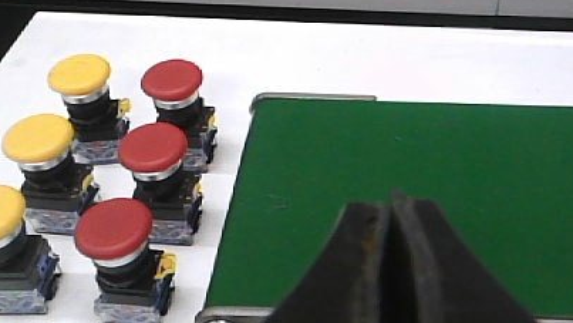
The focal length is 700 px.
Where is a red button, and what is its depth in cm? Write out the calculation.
Location: (114, 228)
Edges: (76, 229), (150, 229)
Span in the image = 150 - 76 = 74 px
Real span ≈ 3.7 cm
Depth = focal length · real span / span in the image = 700 · 3.7 / 74 = 35.0 cm
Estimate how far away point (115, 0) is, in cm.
63.3
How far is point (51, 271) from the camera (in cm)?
40.7
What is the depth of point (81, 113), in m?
0.459
